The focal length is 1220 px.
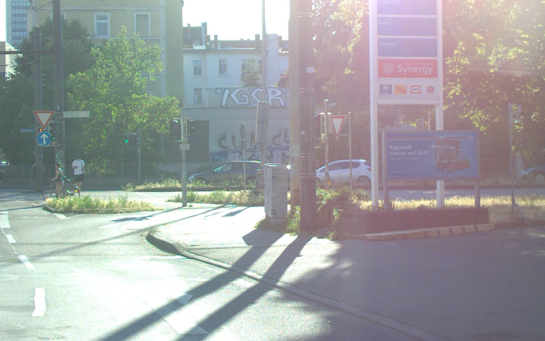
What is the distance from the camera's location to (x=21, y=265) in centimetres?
1971

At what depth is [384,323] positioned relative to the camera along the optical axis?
1238 centimetres

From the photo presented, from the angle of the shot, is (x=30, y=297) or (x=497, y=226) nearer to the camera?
(x=30, y=297)

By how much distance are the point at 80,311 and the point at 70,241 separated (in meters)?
12.8

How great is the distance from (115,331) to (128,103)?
213ft

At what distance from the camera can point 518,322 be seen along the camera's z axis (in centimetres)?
1178

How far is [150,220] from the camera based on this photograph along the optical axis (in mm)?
34241

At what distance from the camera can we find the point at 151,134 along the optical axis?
76658mm

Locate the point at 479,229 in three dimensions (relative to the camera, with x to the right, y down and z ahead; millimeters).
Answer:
(3762, 1072, 22257)

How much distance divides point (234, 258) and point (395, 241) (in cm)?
280

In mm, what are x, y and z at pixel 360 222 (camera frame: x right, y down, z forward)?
(1654, 963, 23031)

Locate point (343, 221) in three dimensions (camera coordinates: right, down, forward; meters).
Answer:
(1.42, 1.00, 24.29)

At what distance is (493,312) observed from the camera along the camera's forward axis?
491 inches

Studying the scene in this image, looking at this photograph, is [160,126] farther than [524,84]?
Yes

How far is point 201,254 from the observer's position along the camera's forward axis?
2214cm

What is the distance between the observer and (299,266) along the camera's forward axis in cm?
1867

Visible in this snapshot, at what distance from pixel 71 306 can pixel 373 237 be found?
855 centimetres

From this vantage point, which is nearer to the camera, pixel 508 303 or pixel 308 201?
pixel 508 303

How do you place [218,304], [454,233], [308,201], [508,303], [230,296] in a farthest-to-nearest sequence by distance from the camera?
[308,201], [454,233], [230,296], [218,304], [508,303]

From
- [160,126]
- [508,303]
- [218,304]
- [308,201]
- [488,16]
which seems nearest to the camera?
[508,303]

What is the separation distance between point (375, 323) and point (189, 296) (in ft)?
10.2

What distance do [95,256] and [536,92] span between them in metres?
16.7

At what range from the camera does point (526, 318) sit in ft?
39.1
